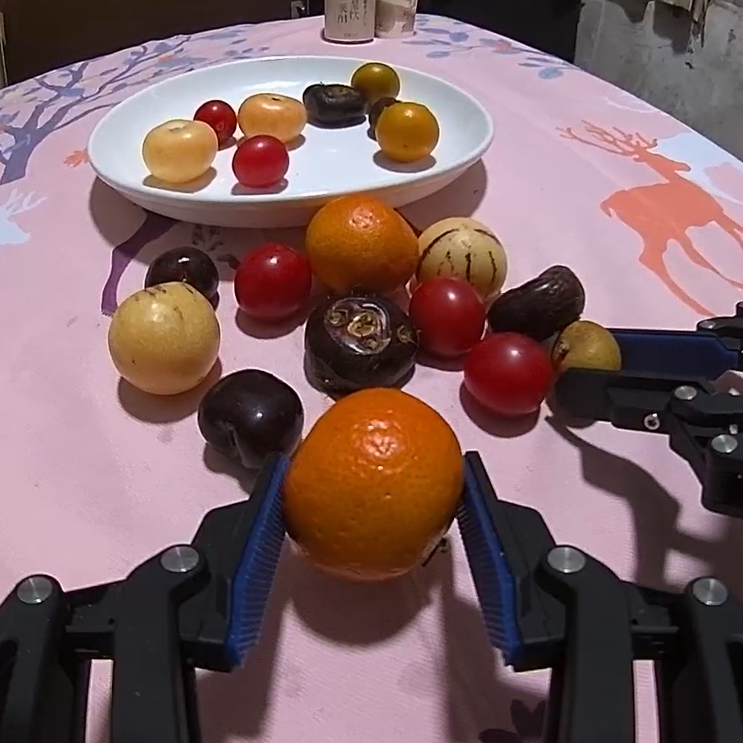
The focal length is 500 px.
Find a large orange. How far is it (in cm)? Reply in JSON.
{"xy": [375, 483], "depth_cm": 9.5}
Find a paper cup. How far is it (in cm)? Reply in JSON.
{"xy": [399, 8], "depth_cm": 54.3}
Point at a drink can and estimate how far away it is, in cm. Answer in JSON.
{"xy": [351, 10], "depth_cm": 51.5}
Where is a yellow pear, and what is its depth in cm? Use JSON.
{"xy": [163, 338], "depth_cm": 15.3}
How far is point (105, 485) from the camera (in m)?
0.14
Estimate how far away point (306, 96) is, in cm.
32.2
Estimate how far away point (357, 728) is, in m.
0.10
